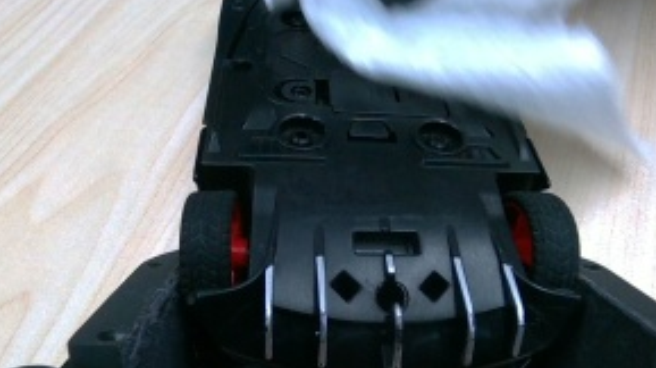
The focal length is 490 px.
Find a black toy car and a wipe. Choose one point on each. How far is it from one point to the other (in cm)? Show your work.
Black toy car: at (377, 248), depth ≈ 7.4 cm
Wipe: at (480, 46), depth ≈ 10.0 cm
Gap across the image ≈ 4.7 cm
Depth gap = 10.0 - 7.4 = 2.6 cm
Total distance = sqrt(gap across the image^2 + depth gap^2) = sqrt(4.7^2 + 2.6^2) = 5.4 cm
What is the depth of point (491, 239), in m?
0.075
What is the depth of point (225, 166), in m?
0.082
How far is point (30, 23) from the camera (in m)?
0.185
